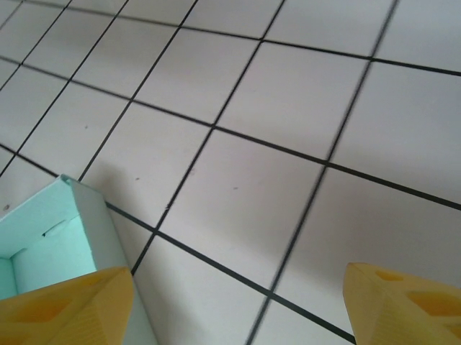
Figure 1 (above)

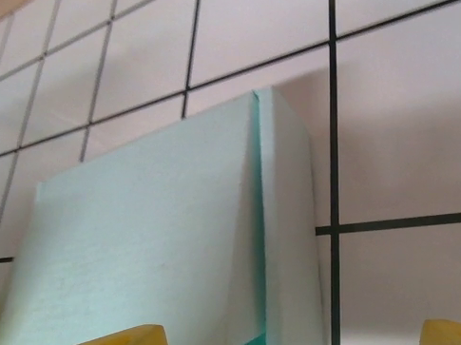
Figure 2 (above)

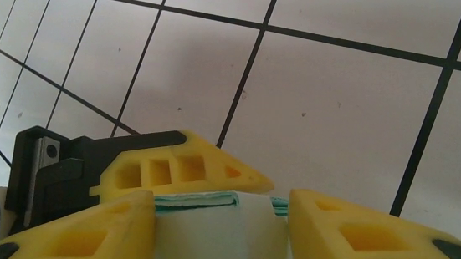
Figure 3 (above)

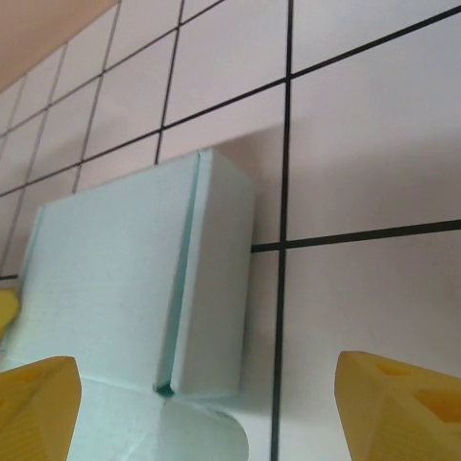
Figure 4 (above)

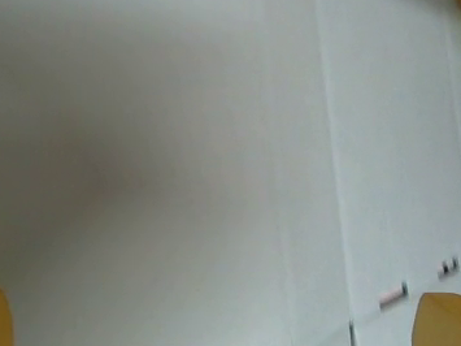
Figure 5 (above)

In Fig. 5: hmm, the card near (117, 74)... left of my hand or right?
Confirmed: left.
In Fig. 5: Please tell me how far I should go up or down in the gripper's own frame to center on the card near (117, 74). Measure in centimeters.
Jog 2.8 cm up.
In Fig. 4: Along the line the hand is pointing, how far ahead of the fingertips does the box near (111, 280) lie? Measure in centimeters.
Close to 8.5 cm.
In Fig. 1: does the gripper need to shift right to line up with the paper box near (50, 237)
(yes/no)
No
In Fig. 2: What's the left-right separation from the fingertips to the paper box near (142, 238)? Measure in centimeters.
My estimate is 5.6 cm to the left.
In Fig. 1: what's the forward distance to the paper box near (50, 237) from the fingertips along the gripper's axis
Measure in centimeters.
13.0 cm ahead.
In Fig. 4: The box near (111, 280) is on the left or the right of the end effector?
It's left for the box near (111, 280).
